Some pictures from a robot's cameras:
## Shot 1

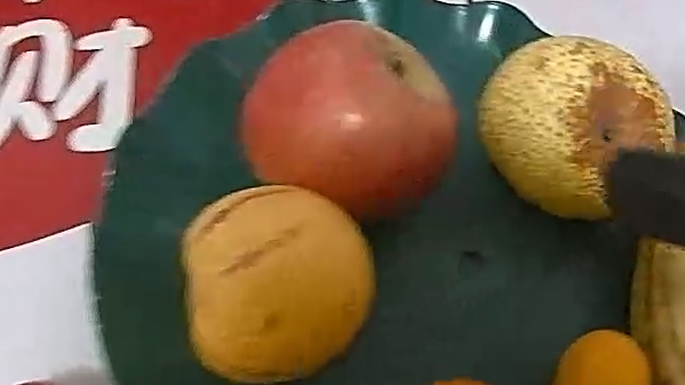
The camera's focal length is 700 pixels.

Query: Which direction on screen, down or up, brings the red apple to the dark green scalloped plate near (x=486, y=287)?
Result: down
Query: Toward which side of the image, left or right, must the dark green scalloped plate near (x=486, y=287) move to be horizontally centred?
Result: left
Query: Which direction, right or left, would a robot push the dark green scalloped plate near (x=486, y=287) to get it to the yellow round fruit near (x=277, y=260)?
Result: left
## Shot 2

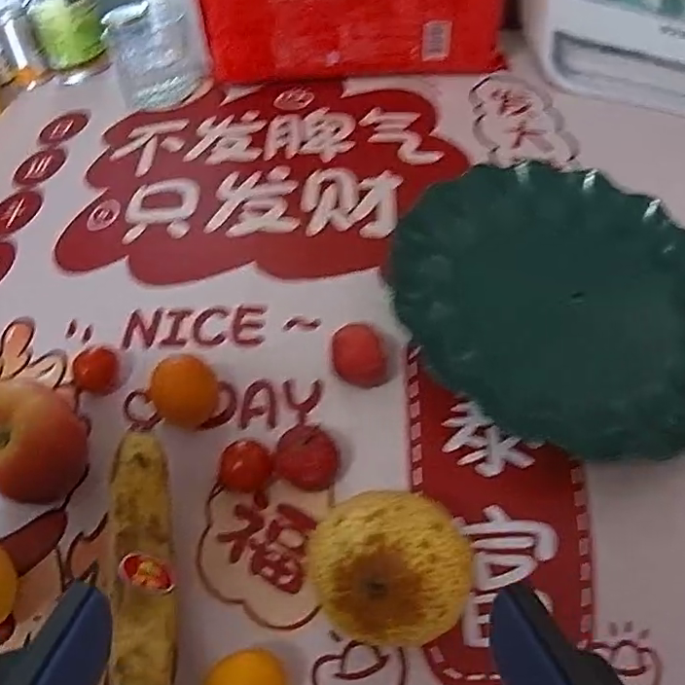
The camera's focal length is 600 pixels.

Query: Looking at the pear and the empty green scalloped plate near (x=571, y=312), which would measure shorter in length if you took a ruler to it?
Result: the pear
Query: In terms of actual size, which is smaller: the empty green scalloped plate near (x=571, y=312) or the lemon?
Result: the lemon
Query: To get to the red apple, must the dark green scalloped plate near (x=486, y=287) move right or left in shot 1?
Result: left
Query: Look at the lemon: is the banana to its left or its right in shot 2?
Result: left
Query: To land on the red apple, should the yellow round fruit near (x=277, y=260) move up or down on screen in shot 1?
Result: up
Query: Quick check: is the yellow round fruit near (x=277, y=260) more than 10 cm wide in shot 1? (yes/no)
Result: no
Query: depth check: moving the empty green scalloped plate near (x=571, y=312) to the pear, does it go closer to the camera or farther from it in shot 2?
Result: closer
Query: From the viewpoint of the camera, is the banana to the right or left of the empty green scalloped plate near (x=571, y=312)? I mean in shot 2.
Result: left
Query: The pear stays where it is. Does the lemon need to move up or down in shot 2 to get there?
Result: up
